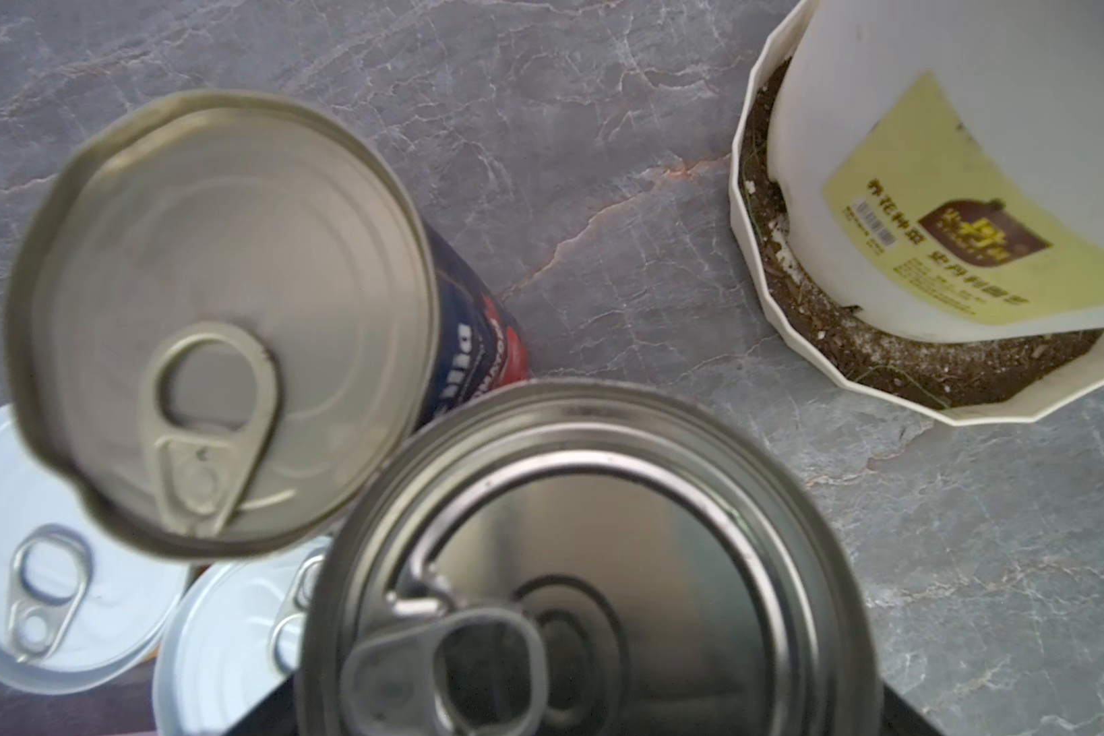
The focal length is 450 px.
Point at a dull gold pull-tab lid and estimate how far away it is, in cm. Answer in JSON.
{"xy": [199, 464], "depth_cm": 7.5}
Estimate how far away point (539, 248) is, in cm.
18.0
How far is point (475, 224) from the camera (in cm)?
18.2
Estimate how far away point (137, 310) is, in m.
0.077
